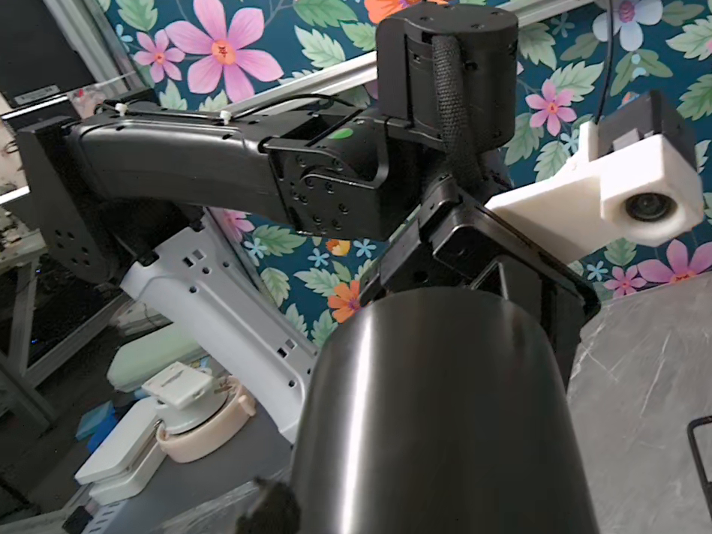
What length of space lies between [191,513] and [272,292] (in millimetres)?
301

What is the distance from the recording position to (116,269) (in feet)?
1.541

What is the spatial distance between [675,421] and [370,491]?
481mm

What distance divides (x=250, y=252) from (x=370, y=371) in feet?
2.525

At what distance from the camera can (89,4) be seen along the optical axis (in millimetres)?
760

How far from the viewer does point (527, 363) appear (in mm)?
130

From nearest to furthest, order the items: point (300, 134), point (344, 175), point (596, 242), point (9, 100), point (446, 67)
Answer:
point (596, 242) → point (446, 67) → point (344, 175) → point (300, 134) → point (9, 100)

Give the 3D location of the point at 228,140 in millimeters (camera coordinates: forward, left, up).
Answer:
(346, 71, 74)

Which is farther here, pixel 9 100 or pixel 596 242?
pixel 9 100

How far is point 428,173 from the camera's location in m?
0.290

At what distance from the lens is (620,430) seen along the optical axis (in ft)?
1.592

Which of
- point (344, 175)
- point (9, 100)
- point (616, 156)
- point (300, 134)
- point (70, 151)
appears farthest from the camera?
point (9, 100)

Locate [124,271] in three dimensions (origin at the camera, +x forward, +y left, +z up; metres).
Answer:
(0.473, 0.165, 0.000)

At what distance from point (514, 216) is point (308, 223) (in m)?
0.151

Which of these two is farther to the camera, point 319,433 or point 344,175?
point 344,175

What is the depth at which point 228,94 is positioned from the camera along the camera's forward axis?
77.5 centimetres

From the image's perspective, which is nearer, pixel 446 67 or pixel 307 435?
pixel 307 435

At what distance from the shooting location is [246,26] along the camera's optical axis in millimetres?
720

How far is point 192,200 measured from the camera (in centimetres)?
39.4

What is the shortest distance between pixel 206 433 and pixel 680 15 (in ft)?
2.762

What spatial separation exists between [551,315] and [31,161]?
378mm

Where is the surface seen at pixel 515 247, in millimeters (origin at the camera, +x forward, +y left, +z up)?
(205, -67, 7)

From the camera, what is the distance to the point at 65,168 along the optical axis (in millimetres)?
430
